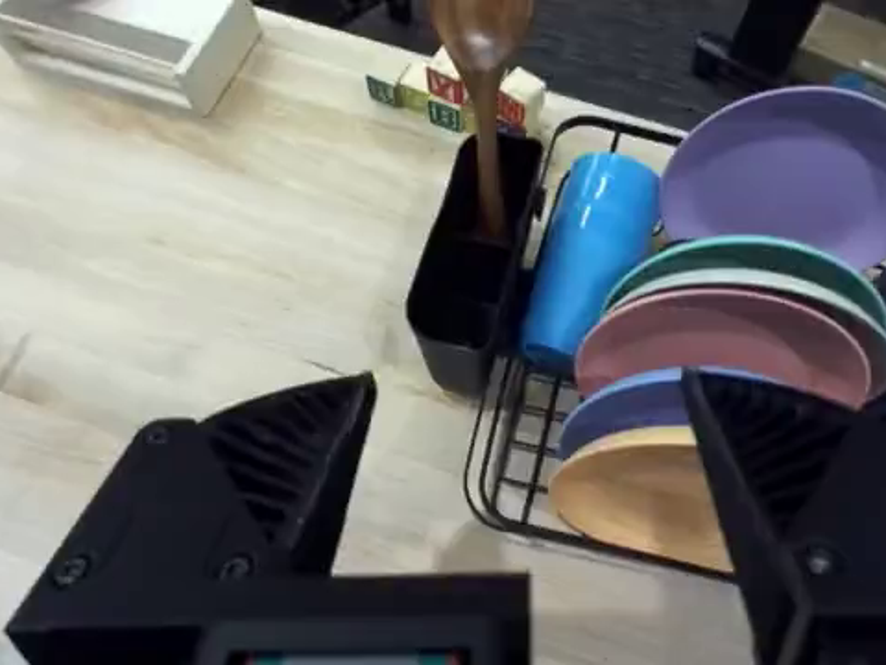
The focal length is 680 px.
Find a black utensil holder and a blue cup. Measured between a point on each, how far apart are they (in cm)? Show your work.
Black utensil holder: at (460, 302), depth: about 50.7 cm
Blue cup: at (608, 204), depth: about 46.8 cm
Difference in the image plane: about 12.5 cm
Depth difference = 50.7 - 46.8 = 3.9 cm
Total distance = sqrt(difference in the image plane^2 + depth difference^2) = sqrt(12.5^2 + 3.9^2) = 13.1 cm
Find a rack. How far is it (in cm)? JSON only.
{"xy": [530, 398], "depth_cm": 50.1}
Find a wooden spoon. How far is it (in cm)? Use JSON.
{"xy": [480, 26], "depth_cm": 39.0}
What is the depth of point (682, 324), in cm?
41.7
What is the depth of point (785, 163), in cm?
46.7
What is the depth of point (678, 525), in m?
0.43
